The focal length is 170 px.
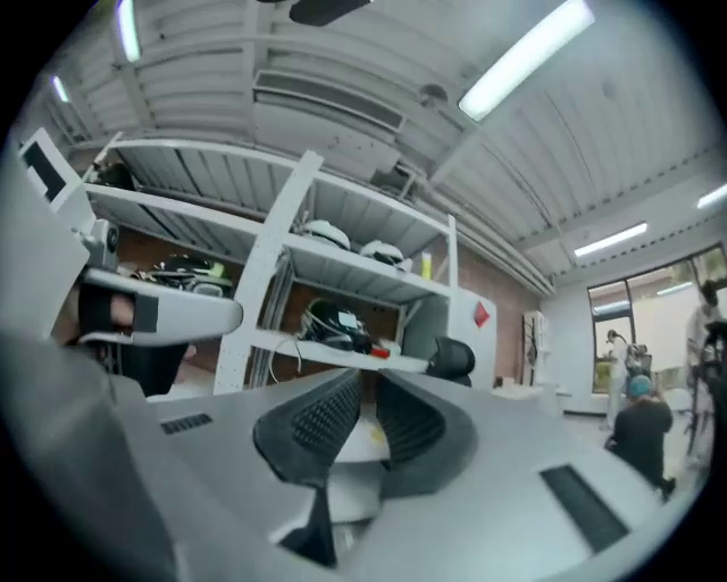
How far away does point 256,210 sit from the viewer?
1.17 meters

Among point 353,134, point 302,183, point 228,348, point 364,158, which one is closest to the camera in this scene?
point 228,348

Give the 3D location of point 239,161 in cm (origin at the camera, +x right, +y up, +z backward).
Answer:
(-76.4, 72.9, -71.8)

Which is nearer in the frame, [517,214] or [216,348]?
[216,348]

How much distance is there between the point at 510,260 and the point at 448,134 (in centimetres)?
197.3

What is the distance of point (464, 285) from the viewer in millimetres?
1953

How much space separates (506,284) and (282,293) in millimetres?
3158

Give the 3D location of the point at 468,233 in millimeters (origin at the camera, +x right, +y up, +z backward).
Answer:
(1187, 643, -1853)

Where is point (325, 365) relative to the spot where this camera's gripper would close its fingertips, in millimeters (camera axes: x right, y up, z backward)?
(-329, -539, -1093)

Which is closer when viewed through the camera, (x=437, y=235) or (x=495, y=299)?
(x=437, y=235)

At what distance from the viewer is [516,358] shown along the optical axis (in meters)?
2.14

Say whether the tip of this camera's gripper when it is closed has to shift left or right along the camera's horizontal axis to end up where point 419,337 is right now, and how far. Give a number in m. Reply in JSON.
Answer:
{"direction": "right", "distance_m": 0.366}

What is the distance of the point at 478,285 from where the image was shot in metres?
2.08

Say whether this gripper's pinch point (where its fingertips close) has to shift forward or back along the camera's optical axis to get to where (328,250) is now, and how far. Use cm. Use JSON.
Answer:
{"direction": "forward", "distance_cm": 62.0}

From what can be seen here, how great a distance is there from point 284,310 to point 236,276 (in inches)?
17.44

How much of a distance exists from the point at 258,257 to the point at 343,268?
0.44 meters

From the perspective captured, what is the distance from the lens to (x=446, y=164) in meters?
1.30

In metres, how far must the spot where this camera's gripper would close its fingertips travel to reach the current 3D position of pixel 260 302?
0.63

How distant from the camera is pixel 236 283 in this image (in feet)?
3.49

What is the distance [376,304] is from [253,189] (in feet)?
4.17

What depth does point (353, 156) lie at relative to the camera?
4.259 feet

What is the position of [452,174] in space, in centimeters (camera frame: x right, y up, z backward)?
(90.6, 123.6, -157.7)

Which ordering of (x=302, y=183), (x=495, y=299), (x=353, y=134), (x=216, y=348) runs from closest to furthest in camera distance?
(x=302, y=183) < (x=216, y=348) < (x=353, y=134) < (x=495, y=299)

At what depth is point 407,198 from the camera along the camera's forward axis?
1636mm

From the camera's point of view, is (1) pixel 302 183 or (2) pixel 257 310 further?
(1) pixel 302 183

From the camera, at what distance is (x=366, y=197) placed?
0.89 meters

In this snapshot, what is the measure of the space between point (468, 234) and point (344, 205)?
162.0cm
